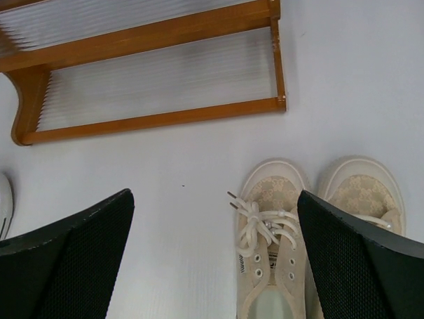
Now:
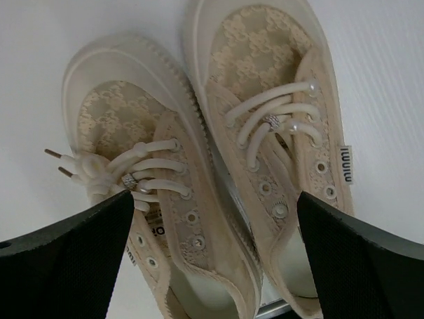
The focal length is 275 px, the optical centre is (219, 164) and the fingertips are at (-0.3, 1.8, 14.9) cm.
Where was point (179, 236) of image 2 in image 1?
[283, 266]
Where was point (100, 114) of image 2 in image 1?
[266, 188]
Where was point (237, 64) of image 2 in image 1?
[349, 199]
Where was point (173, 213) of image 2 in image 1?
[285, 252]
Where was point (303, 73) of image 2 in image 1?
[386, 218]
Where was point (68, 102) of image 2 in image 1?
[254, 176]
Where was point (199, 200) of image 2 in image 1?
[298, 256]
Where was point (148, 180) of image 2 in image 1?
[277, 229]
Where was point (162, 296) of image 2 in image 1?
[251, 299]
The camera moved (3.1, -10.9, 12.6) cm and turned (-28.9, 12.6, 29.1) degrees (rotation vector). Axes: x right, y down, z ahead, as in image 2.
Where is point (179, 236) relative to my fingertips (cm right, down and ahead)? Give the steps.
In image 1: (283, 266)
Lens distortion: small
Without the rotation = (283, 266) rotated by (28.9, -12.6, -29.1) degrees = (226, 101)
Disparity in y = 101 - 236 = -135 px
Pixels from centre = 101 - 164 = -63 px
Depth = (focal length * move down - pixels from centre * move ahead) / disparity = (275 * (-10.9) - (-63) * 12.6) / (-135) = (-2997.5 - (-793.8)) / (-135) = -2203.7 / (-135) = 16.3 cm
Right of the camera = (x - centre x) * depth / focal length = (179 - 219) * 16.3 / 275 = -2.4 cm
Down from the camera = (y - centre y) * depth / focal length = (236 - 164) * 16.3 / 275 = 4.3 cm
From the fingertips = (right, down, depth) - fingertips = (-2.4, 4.3, 16.3) - (-0.3, 1.8, 14.9) = (-2.1, 2.5, 1.4) cm
If I closed now, would that point be between the fingertips? no
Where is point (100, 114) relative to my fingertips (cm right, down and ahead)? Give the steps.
In image 1: (266, 188)
Lens distortion: small
Without the rotation = (266, 188) rotated by (28.9, -12.6, -29.1) degrees = (177, 35)
Disparity in y = 35 - 114 = -79 px
Pixels from centre = 35 - 164 = -129 px
Depth = (focal length * move down - pixels from centre * move ahead) / disparity = (275 * (-10.9) - (-129) * 12.6) / (-79) = (-2997.5 - (-1625.4)) / (-79) = -1372.1 / (-79) = 17.4 cm
Right of the camera = (x - centre x) * depth / focal length = (100 - 219) * 17.4 / 275 = -7.5 cm
Down from the camera = (y - centre y) * depth / focal length = (114 - 164) * 17.4 / 275 = -3.2 cm
From the fingertips = (right, down, depth) - fingertips = (-7.5, -3.2, 17.4) - (-0.3, 1.8, 14.9) = (-7.2, -5.0, 2.5) cm
If I closed now, would that point be between the fingertips? no
